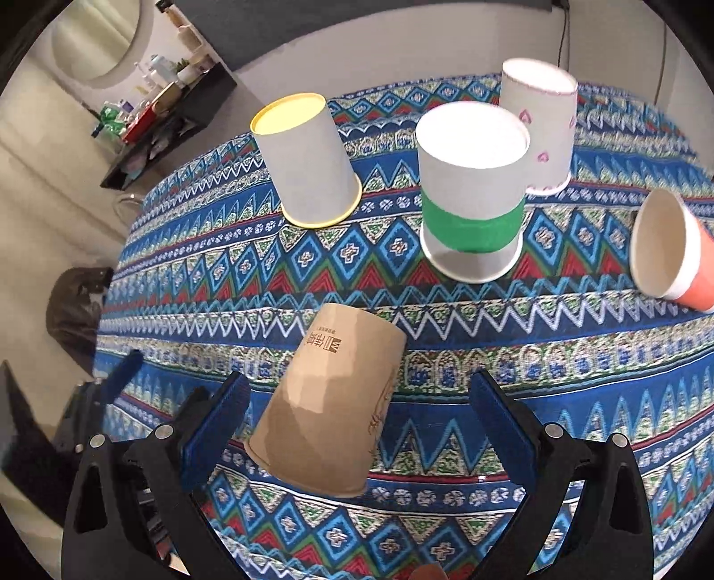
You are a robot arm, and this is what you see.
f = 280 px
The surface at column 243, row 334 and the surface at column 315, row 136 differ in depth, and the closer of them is the surface at column 315, row 136.
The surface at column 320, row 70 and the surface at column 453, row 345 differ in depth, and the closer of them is the surface at column 453, row 345.
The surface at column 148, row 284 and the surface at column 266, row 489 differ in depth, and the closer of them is the surface at column 266, row 489.
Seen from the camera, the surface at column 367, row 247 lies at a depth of twenty centimetres.
